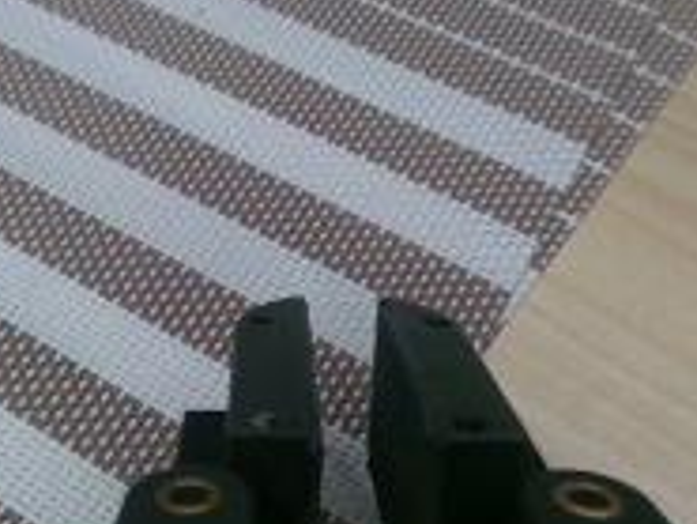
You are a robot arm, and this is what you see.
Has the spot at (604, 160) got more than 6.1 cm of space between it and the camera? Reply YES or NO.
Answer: YES.
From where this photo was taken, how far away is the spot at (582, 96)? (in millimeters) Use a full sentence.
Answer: The range from the camera to the spot at (582, 96) is 155 mm.
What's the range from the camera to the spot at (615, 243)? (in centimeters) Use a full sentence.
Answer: The spot at (615, 243) sits 14.1 cm from the camera.
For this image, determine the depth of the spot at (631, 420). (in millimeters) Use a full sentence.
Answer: The camera is separated from the spot at (631, 420) by 126 mm.
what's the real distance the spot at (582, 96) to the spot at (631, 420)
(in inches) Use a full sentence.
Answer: The spot at (631, 420) lies at a distance from the spot at (582, 96) of about 2.4 in.
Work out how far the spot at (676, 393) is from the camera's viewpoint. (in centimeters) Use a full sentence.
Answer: Along the camera's viewing axis, the spot at (676, 393) is 12.8 cm out.
